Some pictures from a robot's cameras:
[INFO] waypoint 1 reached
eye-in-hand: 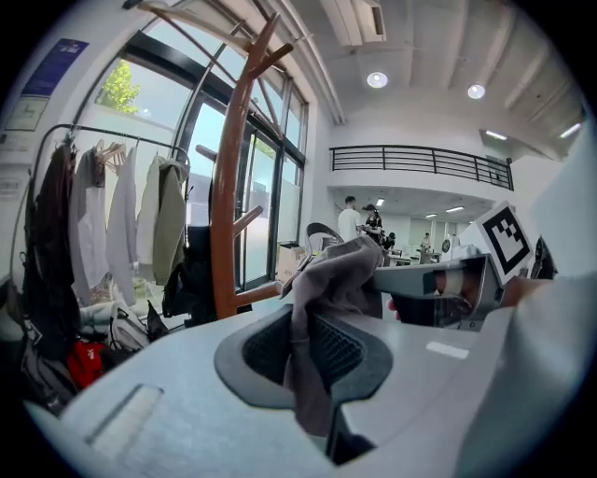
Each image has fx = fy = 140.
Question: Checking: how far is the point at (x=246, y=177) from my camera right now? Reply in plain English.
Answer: The depth is 5.6 feet.

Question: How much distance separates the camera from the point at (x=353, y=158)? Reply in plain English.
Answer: About 11.8 feet from the camera.

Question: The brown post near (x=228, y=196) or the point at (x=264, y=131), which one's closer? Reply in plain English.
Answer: Should be the brown post near (x=228, y=196).

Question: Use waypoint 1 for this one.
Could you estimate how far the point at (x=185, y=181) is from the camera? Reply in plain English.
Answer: Depth: 2.5 feet.

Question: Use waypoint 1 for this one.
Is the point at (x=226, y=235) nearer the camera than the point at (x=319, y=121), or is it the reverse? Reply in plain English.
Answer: The point at (x=226, y=235) is in front.

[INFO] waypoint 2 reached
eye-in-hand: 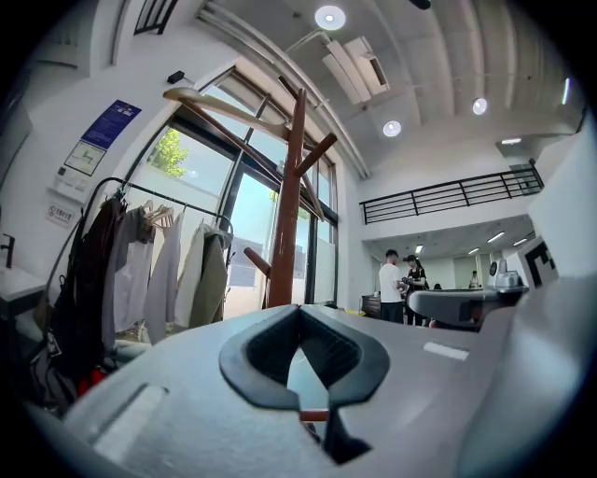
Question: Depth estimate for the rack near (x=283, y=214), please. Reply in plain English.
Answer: Maybe 0.6 feet.

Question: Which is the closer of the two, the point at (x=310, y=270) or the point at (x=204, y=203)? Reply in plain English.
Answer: Looks like the point at (x=204, y=203).

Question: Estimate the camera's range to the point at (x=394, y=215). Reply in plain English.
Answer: 11.3 feet from the camera.

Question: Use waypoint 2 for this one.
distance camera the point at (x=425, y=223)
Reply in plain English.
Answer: It's roughly 9.4 feet from the lens.

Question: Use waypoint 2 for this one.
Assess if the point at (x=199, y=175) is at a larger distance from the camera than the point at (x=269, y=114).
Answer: Nope.

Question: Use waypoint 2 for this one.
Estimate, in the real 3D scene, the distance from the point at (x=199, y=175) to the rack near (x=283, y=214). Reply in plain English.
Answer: That's roughly 4.9 feet.

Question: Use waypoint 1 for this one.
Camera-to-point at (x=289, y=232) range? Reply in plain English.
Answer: That's 9.5 feet.

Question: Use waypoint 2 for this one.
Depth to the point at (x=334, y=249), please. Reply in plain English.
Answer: It's about 10.1 feet away.

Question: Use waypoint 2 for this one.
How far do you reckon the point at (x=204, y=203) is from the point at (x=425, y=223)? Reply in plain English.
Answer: Roughly 14.7 feet.

